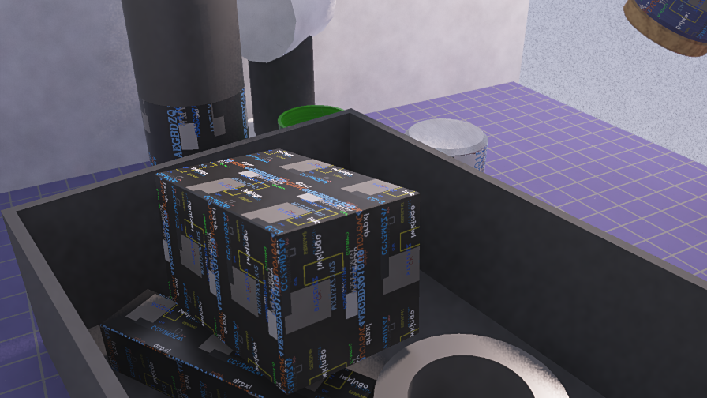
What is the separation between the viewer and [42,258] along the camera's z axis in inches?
15.34

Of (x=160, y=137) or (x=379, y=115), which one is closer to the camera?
(x=160, y=137)

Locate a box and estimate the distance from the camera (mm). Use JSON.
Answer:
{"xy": [292, 260], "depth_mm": 338}

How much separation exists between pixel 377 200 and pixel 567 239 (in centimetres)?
14.2

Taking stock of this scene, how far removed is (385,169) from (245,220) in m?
0.237

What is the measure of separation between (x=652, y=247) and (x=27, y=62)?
25.47 inches

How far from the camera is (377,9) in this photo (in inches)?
32.91

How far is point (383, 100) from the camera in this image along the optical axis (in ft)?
2.967

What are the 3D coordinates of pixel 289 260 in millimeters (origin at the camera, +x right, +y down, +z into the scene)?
(-34, 32, 337)

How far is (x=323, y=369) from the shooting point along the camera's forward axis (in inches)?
14.61

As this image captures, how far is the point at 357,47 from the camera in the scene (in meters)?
0.846

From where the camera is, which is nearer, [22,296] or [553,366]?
[553,366]

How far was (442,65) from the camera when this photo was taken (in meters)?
0.928

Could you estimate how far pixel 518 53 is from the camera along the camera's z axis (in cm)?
98.9

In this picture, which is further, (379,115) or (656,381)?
(379,115)

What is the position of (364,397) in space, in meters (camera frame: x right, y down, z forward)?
(0.006, 0.120, 0.391)

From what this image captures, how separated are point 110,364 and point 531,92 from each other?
0.722 metres

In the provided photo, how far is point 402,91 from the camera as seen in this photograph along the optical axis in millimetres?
914
